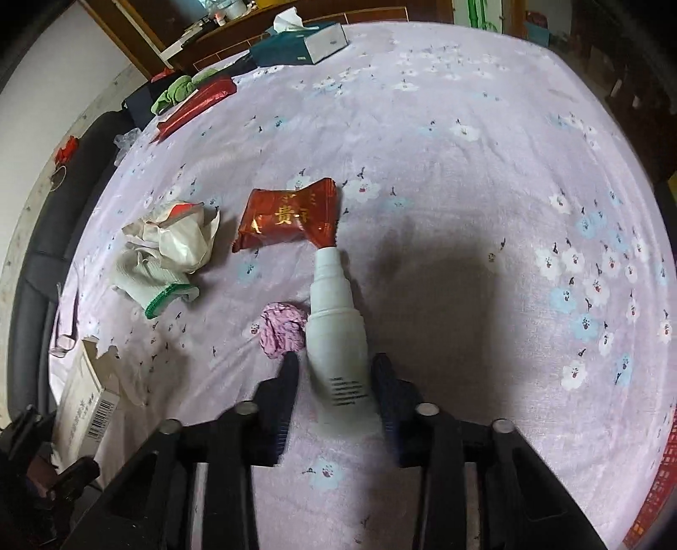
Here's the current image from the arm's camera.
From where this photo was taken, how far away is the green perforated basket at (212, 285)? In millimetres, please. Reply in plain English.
No green perforated basket in view, so I can't say.

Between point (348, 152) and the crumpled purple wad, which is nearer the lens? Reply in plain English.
Closer: the crumpled purple wad

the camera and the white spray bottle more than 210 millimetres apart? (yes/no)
No.

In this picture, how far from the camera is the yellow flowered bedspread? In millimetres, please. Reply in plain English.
This image doesn't seem to have a yellow flowered bedspread in it.

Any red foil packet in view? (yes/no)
Yes.

